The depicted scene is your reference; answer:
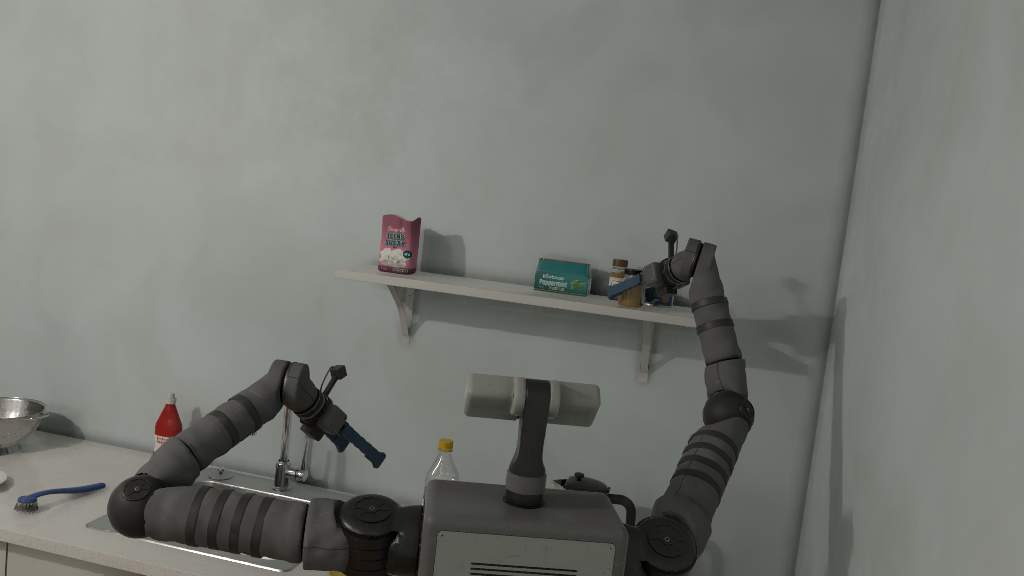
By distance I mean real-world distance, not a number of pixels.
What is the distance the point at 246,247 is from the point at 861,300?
1651 millimetres

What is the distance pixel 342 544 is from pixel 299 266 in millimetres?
1226

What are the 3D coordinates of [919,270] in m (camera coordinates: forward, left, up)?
(1.289, -0.631, 0.027)

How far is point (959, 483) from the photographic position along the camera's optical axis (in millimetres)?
976

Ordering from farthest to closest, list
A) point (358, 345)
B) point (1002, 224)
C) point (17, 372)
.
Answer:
point (17, 372) > point (358, 345) > point (1002, 224)

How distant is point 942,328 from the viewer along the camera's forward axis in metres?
1.127

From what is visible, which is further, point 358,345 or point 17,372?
point 17,372

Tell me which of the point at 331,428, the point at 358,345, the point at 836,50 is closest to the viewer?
the point at 331,428

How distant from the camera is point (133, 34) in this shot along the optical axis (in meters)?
2.452

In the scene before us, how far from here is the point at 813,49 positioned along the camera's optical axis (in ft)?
6.637

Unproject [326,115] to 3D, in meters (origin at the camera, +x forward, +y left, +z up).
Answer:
(2.328, 0.519, 0.483)

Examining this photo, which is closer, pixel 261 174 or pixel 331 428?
pixel 331 428

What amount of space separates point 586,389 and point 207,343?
1504 millimetres

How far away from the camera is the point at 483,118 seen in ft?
7.298

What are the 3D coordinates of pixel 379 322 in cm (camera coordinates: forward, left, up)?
(233.2, 37.1, -9.7)

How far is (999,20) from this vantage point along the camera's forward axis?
1060 mm

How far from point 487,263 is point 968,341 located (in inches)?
54.72

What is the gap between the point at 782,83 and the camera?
6.708 ft

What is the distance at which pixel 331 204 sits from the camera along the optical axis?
234.2cm

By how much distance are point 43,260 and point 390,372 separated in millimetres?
1181

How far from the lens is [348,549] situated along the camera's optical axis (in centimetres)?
130.1

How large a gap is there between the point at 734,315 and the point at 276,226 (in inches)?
50.92

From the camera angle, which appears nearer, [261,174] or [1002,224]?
[1002,224]
